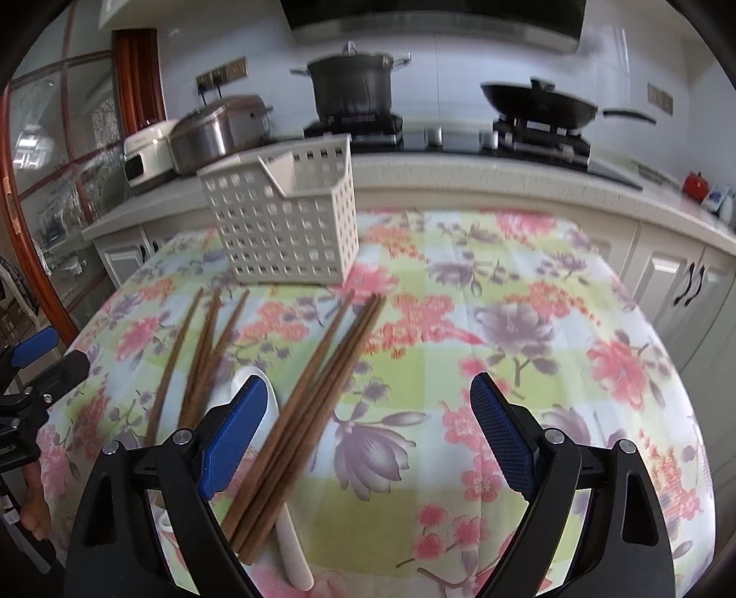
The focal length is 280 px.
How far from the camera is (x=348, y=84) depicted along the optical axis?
0.479 meters

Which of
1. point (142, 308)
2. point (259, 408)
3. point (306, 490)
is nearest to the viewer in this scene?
point (259, 408)

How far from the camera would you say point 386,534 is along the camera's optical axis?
0.121 metres

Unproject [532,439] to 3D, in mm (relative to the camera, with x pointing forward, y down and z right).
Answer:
(68, 41, 49)

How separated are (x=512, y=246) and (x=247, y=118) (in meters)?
0.777

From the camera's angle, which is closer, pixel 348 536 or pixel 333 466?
pixel 348 536

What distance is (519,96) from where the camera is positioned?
0.415m

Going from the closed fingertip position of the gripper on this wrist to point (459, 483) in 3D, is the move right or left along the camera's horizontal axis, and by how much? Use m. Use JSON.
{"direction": "right", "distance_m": 0.053}

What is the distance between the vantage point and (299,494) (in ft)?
0.467

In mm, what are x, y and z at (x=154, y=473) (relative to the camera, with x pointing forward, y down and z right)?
(53, 49, -63)

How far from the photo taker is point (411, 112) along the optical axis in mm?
787

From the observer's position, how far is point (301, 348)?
239 millimetres

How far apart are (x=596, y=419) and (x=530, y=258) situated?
0.234 m

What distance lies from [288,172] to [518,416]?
0.311 m

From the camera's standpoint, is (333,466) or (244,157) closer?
(333,466)

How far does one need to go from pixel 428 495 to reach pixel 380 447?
0.045 meters

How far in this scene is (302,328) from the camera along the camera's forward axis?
0.260m

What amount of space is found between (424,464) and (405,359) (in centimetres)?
8.9

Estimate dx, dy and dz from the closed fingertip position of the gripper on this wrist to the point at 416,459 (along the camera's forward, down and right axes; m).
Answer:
(0.028, 0.061, 0.028)

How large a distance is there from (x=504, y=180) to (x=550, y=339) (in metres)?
0.251

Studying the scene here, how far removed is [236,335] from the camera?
10.15 inches

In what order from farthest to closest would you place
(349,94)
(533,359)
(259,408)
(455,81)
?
(455,81) → (349,94) → (533,359) → (259,408)

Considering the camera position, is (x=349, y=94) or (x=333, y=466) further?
(x=349, y=94)

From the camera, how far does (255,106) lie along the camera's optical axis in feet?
2.160

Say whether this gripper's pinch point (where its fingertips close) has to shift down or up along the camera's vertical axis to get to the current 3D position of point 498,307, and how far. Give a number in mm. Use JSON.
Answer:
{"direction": "up", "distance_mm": 34}

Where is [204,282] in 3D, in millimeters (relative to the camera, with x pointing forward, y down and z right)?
(346, -30, -230)

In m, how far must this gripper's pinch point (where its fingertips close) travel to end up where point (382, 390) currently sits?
0.077
